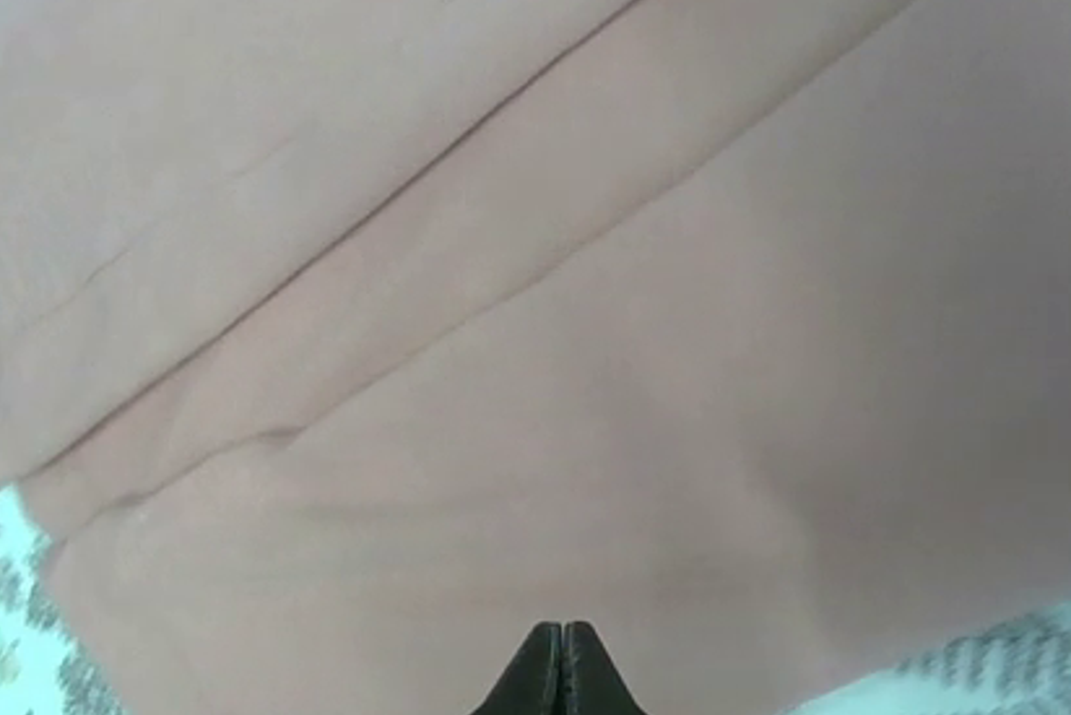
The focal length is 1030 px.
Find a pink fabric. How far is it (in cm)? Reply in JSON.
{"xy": [918, 279], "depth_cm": 18.8}
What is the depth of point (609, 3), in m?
0.199
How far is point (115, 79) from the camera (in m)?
0.252
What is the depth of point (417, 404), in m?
0.238
